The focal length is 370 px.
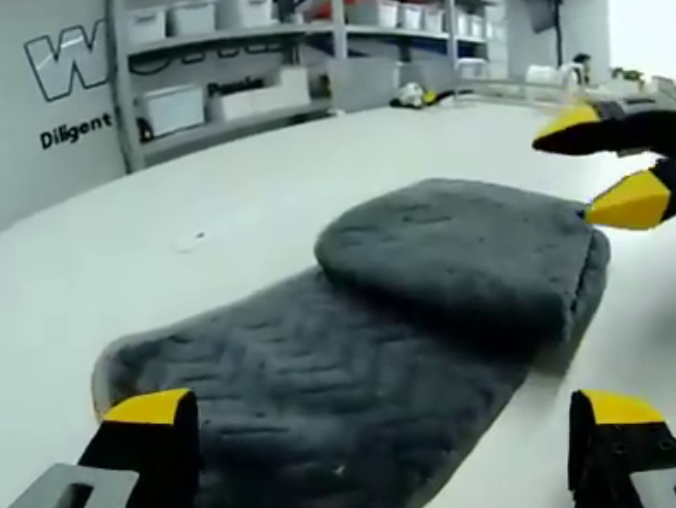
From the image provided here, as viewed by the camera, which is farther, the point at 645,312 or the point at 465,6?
the point at 465,6

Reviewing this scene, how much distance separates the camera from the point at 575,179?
416mm

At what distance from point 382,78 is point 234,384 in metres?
2.505

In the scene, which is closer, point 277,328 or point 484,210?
point 277,328

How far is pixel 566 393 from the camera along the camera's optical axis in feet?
0.488

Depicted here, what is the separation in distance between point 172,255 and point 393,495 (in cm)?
31.6

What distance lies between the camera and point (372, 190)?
1.479ft

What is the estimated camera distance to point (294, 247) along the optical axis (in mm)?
335

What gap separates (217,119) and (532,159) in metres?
2.163

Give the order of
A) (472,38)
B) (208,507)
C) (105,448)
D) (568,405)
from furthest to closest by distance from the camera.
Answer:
(472,38), (568,405), (208,507), (105,448)

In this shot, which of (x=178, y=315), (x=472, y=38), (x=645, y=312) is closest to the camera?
(x=645, y=312)

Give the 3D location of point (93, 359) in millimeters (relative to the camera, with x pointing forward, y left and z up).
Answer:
(216, 181, -77)

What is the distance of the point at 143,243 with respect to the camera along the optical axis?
397mm

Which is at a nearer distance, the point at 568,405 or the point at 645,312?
the point at 568,405

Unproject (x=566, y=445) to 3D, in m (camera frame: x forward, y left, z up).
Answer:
(0.124, -0.099, -0.088)

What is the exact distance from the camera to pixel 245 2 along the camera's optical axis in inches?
69.57

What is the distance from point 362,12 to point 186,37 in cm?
160.0

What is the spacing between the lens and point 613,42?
3.669 metres

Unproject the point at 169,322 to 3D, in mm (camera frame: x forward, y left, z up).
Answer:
(251, 127, -52)

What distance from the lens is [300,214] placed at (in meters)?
0.405

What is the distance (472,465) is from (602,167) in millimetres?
530

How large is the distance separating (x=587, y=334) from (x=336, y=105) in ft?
7.228

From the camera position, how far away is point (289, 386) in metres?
0.177
